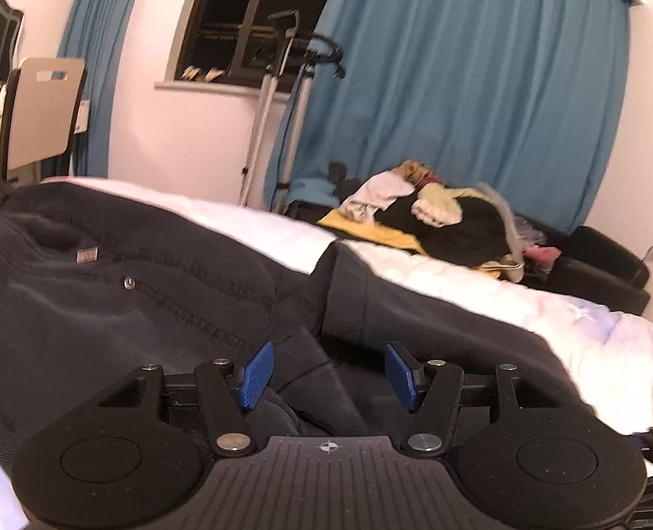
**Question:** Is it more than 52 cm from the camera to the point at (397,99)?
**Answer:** yes

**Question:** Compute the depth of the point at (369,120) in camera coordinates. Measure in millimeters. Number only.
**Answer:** 1336

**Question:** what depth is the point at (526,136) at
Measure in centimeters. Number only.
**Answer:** 132.4

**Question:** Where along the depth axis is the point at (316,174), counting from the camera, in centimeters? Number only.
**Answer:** 142.7

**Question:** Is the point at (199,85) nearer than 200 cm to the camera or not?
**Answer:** yes

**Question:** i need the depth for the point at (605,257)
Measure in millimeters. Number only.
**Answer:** 1193

